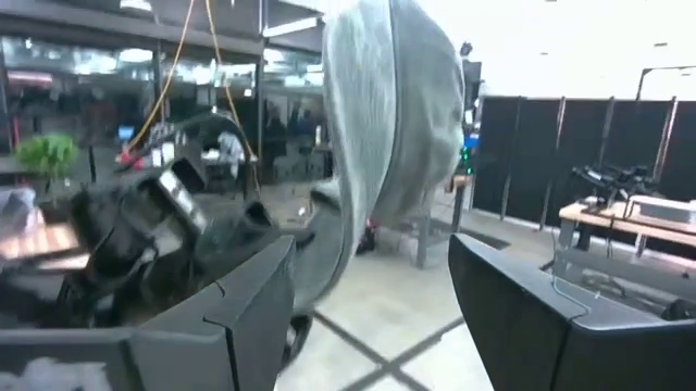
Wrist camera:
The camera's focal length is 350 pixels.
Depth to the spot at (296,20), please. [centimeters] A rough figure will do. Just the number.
457
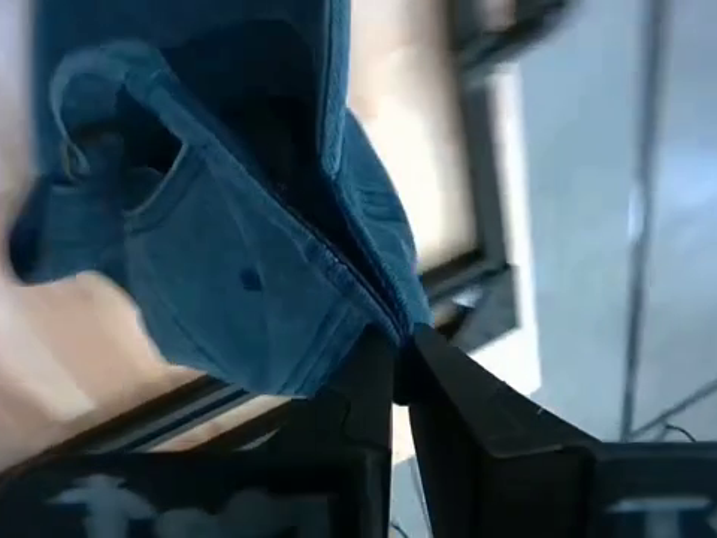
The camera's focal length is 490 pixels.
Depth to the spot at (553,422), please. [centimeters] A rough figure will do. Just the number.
6
